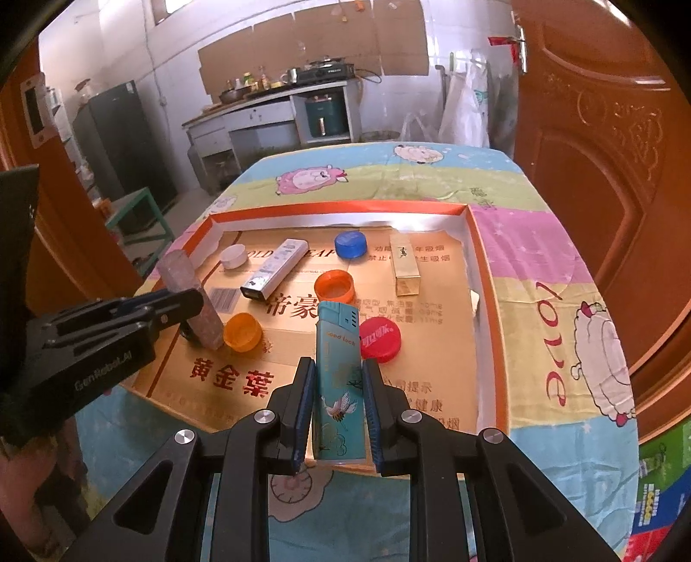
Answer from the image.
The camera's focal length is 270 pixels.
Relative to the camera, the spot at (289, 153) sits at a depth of 52.0 centimetres.
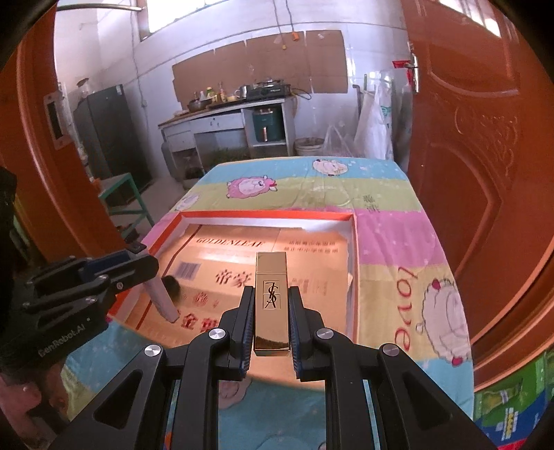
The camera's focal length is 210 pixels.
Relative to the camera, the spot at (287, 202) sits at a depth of 39.1 centimetres.
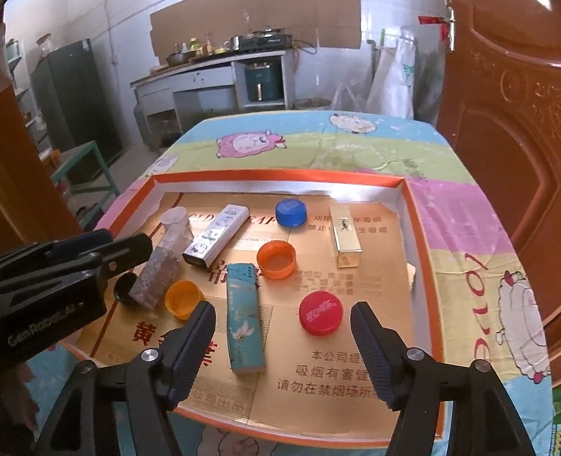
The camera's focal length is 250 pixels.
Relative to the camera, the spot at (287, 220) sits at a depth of 22.6 centimetres.
